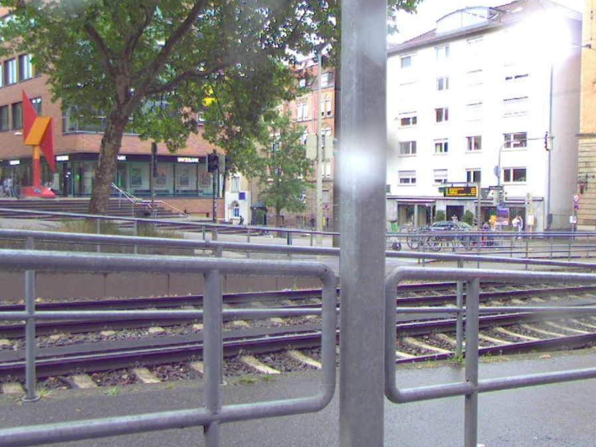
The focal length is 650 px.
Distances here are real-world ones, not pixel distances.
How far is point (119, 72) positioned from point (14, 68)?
3220 cm

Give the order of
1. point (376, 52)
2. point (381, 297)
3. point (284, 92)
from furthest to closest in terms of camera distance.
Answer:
point (284, 92) → point (381, 297) → point (376, 52)

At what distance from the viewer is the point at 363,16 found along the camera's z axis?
2166 millimetres

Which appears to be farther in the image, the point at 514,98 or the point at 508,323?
the point at 514,98

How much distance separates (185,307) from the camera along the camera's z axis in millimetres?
10384

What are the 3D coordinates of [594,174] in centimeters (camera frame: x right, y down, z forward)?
(2208, -354, 5091)

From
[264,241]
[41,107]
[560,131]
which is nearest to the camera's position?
[264,241]

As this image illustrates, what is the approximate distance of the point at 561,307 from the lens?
1166 cm

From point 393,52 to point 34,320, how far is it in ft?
22.3

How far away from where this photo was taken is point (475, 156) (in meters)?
59.3

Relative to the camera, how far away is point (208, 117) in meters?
26.6

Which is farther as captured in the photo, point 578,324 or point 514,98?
point 514,98

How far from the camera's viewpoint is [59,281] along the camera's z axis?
1047cm

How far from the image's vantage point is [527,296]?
43.7 feet

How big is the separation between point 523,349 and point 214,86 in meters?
18.3

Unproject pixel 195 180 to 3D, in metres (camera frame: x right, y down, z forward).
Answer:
(-7.72, -3.06, 48.29)

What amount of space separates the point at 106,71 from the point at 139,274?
9.39 meters

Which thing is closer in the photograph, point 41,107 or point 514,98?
point 41,107

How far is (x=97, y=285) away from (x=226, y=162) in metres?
9.82

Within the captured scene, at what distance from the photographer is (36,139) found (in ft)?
116

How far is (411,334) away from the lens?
9.07 m

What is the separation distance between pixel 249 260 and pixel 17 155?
171ft

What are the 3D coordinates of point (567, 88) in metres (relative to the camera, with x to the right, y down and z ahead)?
(22.22, -10.85, 56.23)
